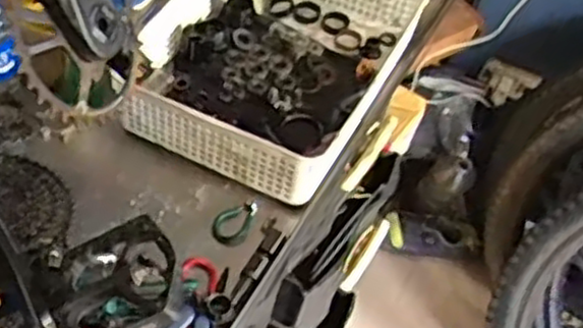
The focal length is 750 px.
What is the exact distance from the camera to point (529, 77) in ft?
5.801

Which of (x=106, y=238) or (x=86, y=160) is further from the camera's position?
(x=86, y=160)

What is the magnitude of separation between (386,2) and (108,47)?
51.5cm

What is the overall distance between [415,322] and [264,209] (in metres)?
1.002

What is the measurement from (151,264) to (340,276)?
1.461 ft

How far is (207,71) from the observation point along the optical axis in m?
0.889

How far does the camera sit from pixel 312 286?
1.021m

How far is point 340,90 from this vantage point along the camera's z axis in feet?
2.914

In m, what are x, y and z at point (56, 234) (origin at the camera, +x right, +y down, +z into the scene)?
(-0.225, 0.067, 0.690)

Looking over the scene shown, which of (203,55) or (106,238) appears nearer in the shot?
(106,238)

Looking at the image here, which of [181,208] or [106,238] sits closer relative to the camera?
[106,238]

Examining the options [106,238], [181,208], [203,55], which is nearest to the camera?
[106,238]

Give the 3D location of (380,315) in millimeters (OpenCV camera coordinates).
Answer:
(188, 333, 1684)

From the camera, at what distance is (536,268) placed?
1477 mm

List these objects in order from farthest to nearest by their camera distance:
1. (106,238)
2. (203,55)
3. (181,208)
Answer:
(203,55)
(181,208)
(106,238)

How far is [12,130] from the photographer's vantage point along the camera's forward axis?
79.3 cm

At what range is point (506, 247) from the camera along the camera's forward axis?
162.0 cm

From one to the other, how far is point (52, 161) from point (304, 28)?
0.364 metres

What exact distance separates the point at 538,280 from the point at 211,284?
93.1 centimetres

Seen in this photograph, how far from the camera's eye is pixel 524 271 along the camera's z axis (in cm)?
148.8

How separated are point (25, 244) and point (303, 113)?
1.160ft

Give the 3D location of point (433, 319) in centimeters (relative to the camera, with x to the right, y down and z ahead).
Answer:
(30.3, 34.1, 170.1)

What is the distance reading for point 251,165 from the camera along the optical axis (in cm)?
76.4
